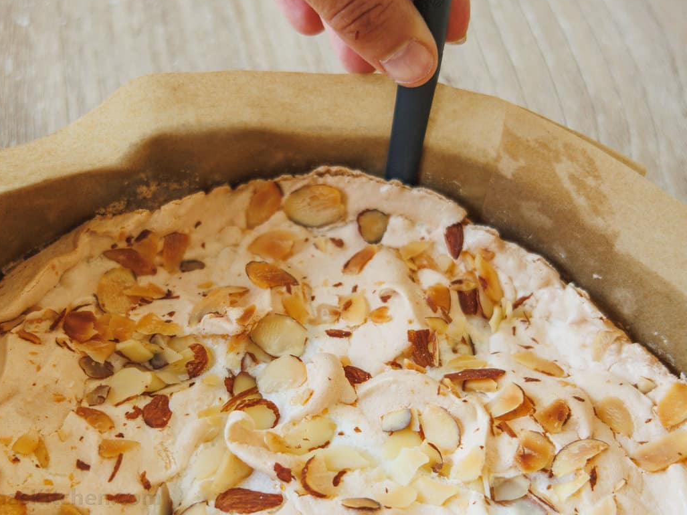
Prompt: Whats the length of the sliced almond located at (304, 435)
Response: 20 millimeters

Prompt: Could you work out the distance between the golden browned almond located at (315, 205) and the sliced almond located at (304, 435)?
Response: 80 millimeters

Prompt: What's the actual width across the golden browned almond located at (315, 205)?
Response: 14 millimeters

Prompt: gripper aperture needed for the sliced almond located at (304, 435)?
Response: 9 millimeters

